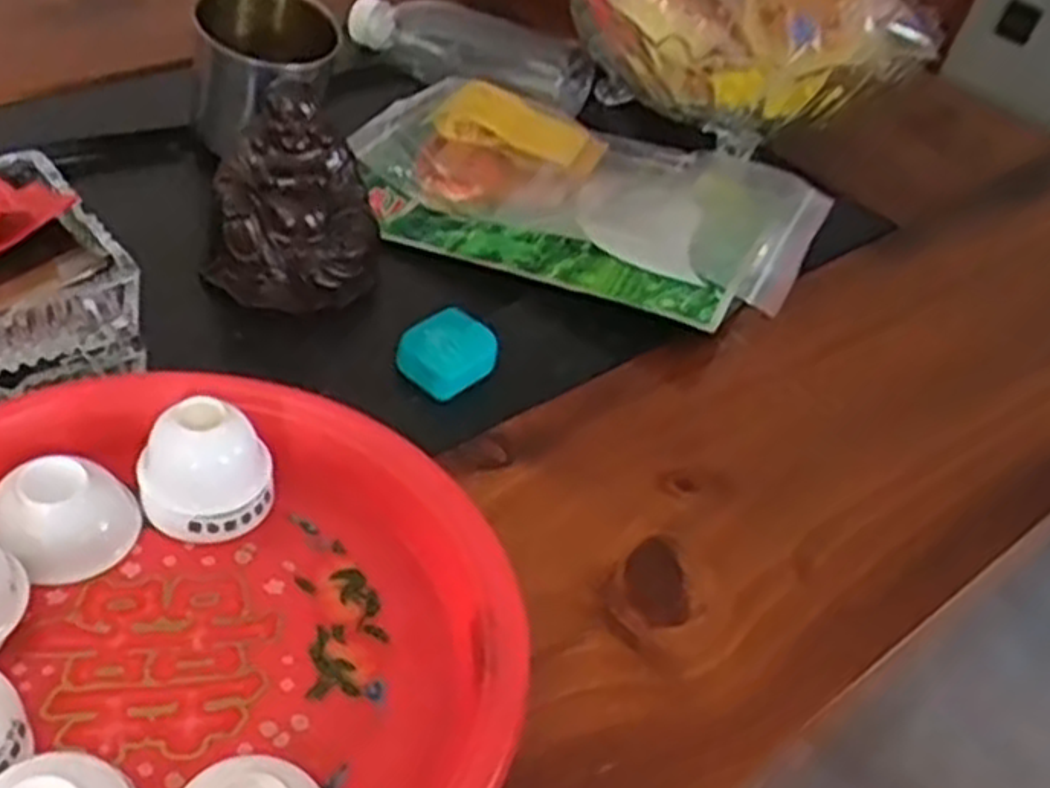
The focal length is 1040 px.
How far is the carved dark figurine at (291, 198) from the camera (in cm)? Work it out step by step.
Opposite edges: (293, 82), (293, 314)
Actual size ≈ 12.3 cm
Size in the image = 314 - 82 = 232 px
Distance = focal length · actual size / size in the image = 1040 · 12.3 / 232 = 55.1 cm
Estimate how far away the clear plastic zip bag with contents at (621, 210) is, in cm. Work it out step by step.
Opposite edges: (349, 137), (801, 259)
Actual size ≈ 28.4 cm
Size in the image = √((801 - 349)² + (259 - 137)²) = 468 px
Distance = focal length · actual size / size in the image = 1040 · 28.4 / 468 = 63.1 cm
